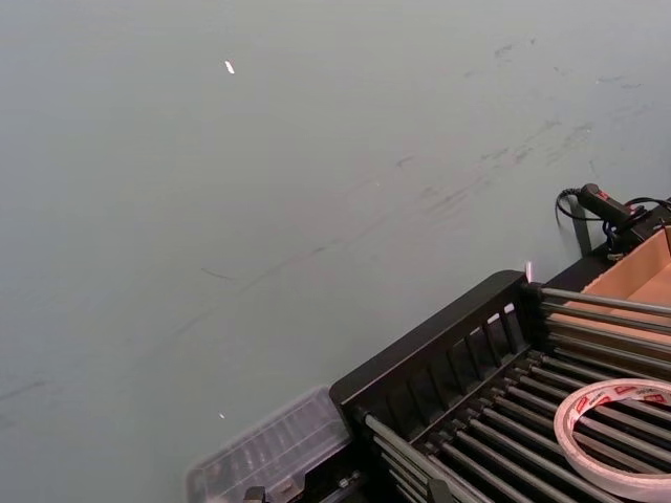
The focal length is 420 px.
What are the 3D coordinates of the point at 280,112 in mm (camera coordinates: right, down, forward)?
(-55, -130, 387)

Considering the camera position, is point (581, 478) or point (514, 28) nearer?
point (581, 478)

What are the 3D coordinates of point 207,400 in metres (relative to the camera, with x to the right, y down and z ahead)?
(-0.121, 0.137, 0.381)

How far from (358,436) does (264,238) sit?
19.3cm

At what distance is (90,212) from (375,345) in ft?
0.980

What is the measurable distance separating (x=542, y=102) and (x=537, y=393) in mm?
360

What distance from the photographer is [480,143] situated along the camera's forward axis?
1.597ft

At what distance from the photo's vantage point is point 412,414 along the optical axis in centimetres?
36.5

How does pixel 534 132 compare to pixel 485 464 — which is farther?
pixel 534 132

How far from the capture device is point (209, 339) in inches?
14.86

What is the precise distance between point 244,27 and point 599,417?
16.62 inches

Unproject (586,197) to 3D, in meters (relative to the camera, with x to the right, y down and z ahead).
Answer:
(0.314, -0.069, 0.524)

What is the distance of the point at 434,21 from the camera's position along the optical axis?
44.3 centimetres

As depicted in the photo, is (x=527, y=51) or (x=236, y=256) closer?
(x=236, y=256)

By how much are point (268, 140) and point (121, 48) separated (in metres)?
0.137

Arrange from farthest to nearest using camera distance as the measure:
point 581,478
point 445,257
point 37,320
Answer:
1. point 445,257
2. point 37,320
3. point 581,478

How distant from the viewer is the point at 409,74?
43.8cm

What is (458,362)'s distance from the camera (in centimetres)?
38.9

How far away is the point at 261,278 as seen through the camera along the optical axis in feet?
1.291

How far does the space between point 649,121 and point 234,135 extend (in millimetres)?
602

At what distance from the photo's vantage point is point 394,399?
0.357 metres

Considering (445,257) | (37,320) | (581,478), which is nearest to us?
(581,478)

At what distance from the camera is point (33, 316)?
32.4cm
